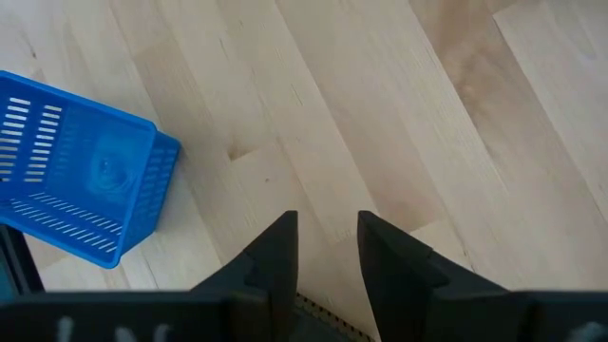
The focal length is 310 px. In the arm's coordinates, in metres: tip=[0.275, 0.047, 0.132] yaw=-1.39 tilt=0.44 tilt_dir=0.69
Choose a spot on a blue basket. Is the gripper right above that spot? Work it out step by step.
Blue basket: at (87, 156)
Where the gripper would land: (357, 199)
Offset right in the image ≈ -0.256 m
Offset up in the image ≈ 0.038 m
Image right, in the arm's axes = (cos(yaw), sin(yaw)) = (cos(-1.39), sin(-1.39)) = (0.180, -0.984)
Image up, in the arm's axes = (-sin(yaw), cos(yaw)) = (0.984, 0.180)
Move = offset right × image right + offset up × image up = -0.256 × (0.180, -0.984) + 0.038 × (0.984, 0.180) = (-0.009, 0.259) m
New position = tip + move = (0.275, 0.047) + (-0.009, 0.259) = (0.266, 0.306) m
Distance to move = √((-0.009)² + 0.259²) = 0.259 m
Lined up (within 0.02 m)? 0.259 ≥ 0.02, so no
